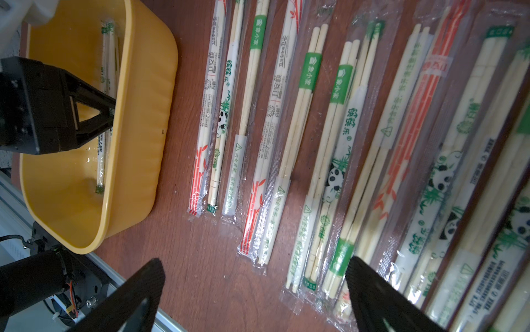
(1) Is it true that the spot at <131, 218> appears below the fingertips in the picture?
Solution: No
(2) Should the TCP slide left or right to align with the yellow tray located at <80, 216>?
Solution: Left
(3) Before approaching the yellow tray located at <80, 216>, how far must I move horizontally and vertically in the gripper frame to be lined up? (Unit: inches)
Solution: 8.6 inches to the left, then 2.6 inches down
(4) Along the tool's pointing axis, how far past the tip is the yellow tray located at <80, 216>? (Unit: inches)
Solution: About 4.4 inches
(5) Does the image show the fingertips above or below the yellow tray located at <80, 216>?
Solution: Below
